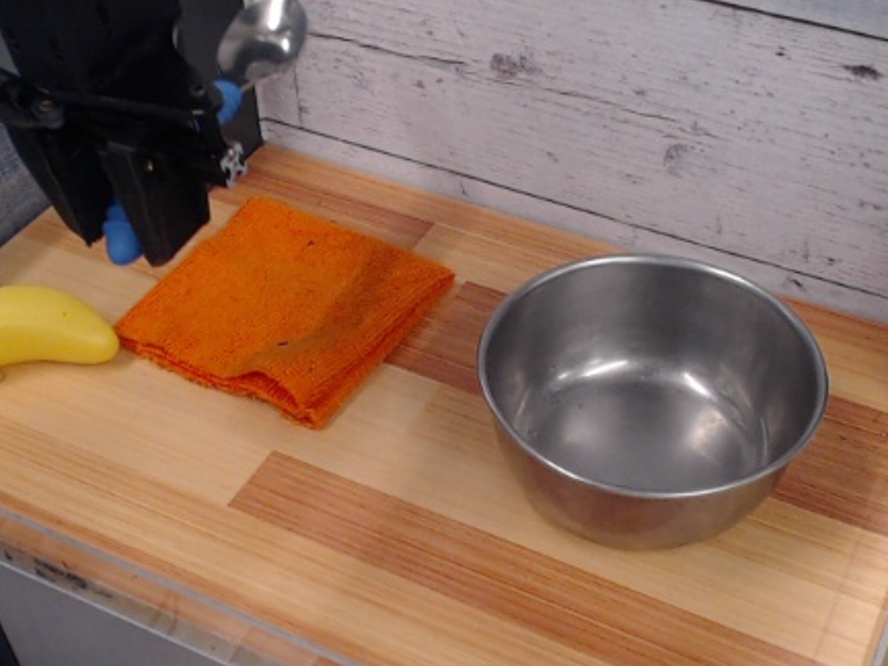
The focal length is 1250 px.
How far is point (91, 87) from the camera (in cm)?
35.9
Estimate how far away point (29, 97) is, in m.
0.386
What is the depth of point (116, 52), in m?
0.363
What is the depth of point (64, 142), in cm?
39.6
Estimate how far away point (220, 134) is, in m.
0.363
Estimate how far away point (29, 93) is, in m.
0.384
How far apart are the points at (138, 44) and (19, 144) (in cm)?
5.5
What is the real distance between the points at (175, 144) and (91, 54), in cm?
3.5
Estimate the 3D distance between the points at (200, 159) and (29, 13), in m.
0.060
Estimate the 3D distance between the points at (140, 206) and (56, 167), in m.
0.035
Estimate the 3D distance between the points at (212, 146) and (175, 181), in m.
0.024
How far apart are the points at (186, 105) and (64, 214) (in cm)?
8.3
